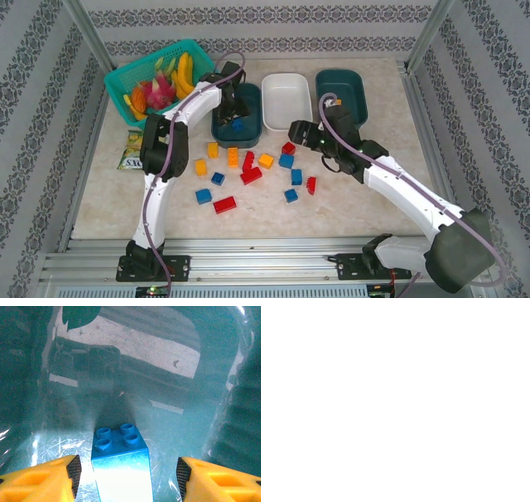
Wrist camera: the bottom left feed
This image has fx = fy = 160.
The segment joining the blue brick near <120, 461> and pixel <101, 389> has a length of 48 mm.
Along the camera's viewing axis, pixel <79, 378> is 103 mm out.
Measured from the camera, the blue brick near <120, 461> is 86 mm away.
